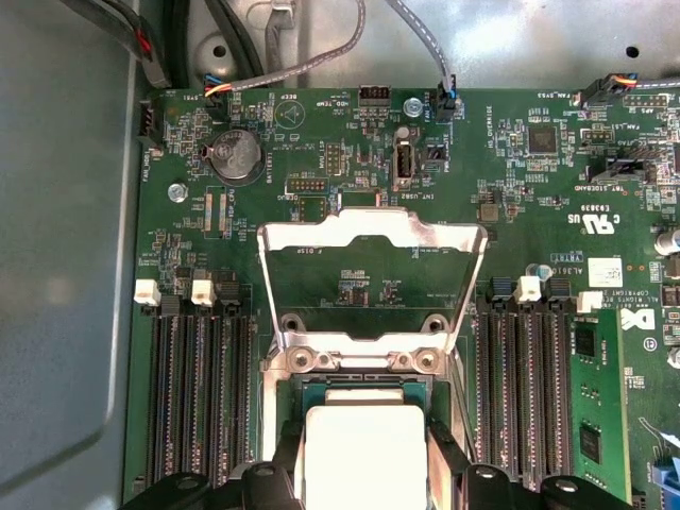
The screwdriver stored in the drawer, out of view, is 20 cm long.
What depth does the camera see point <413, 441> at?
around 0.145 m

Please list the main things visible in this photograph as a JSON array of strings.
["circuit board", "memory slots", "metal frame", "coin cell battery", "cables", "black gripper fingers"]

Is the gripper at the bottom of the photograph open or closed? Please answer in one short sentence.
The gripper is partly open, with its fingers apart.

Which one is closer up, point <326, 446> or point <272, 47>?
point <326, 446>

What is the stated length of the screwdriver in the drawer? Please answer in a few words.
20 cm

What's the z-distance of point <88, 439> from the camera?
around 0.141 m

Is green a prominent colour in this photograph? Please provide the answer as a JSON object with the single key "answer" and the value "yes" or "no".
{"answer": "yes"}

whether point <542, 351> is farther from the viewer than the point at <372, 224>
yes

